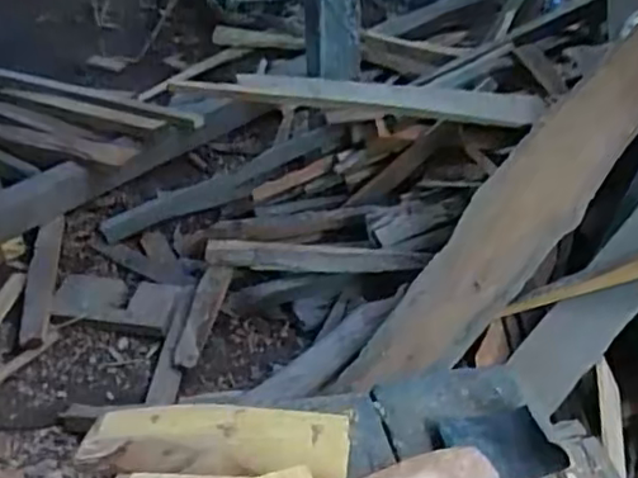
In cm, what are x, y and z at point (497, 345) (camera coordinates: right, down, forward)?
(33.5, 20.0, 137.3)

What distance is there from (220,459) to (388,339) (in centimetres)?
71.8

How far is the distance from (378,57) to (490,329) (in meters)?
1.235

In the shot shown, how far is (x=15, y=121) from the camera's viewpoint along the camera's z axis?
7.284 ft

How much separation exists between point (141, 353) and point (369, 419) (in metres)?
0.908

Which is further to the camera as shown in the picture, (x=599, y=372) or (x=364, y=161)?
(x=364, y=161)

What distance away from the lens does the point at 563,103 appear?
1.556 metres

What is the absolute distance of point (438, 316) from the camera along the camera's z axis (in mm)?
1413

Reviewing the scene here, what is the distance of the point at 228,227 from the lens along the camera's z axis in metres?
1.818

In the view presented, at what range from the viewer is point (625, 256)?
132.1 cm

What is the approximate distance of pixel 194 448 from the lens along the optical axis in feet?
2.477

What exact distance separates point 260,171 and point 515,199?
2.345 feet

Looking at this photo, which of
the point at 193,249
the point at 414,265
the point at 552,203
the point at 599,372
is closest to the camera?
the point at 599,372

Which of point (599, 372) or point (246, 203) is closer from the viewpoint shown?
point (599, 372)

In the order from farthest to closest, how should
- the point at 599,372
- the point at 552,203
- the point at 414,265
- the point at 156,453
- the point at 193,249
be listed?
the point at 193,249 → the point at 414,265 → the point at 552,203 → the point at 599,372 → the point at 156,453

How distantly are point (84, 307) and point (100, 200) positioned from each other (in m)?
0.391

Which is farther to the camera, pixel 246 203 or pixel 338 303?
pixel 246 203

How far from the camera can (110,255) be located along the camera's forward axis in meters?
1.824

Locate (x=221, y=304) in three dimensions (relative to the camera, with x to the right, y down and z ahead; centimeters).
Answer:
(-22.0, 15.0, 166.0)

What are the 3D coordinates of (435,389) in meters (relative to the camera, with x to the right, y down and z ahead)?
(0.138, 0.179, 0.864)

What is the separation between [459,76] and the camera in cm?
189.5

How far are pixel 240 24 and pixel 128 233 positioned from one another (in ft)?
3.924

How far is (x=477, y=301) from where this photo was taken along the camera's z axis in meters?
1.399
